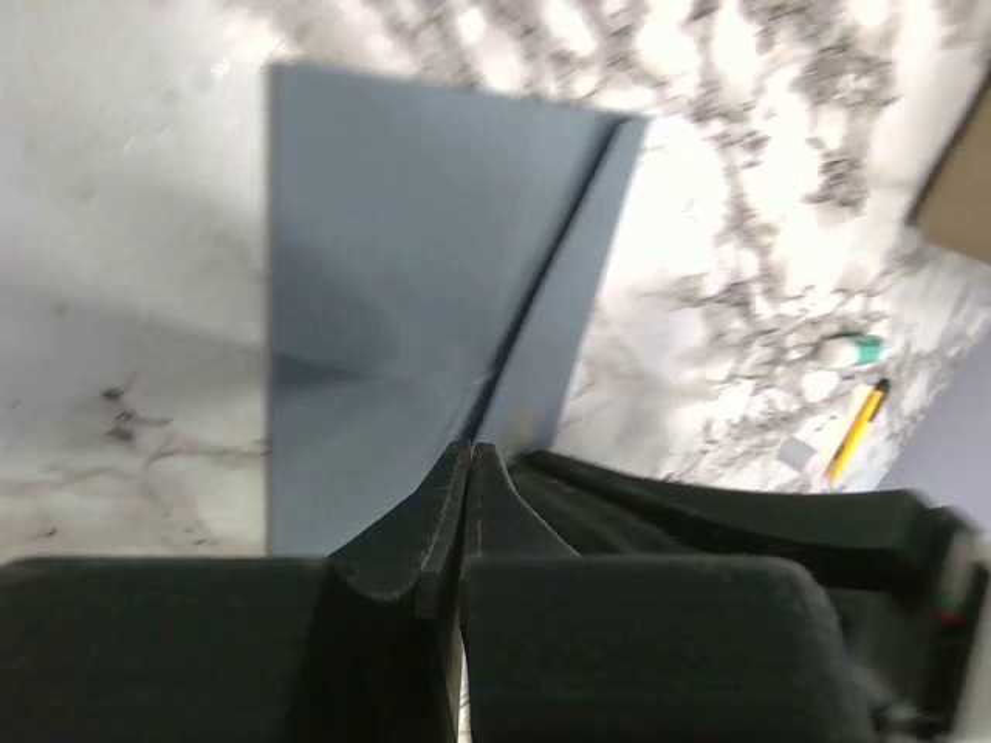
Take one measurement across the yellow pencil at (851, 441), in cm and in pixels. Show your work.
Real size: about 10.1 cm
Opposite edges: (830, 480), (885, 380)
Apparent size = sqrt((885 - 830)^2 + (480 - 380)^2) = 114 px
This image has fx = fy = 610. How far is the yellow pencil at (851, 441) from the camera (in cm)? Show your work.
Depth = focal length * real size / apparent size = 610 * 10.1 / 114 = 54.0 cm
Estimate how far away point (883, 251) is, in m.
0.365
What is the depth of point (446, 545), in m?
0.084
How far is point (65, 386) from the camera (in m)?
0.116
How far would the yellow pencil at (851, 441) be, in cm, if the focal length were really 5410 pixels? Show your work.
Depth = focal length * real size / apparent size = 5410 * 10.1 / 114 = 479.3 cm
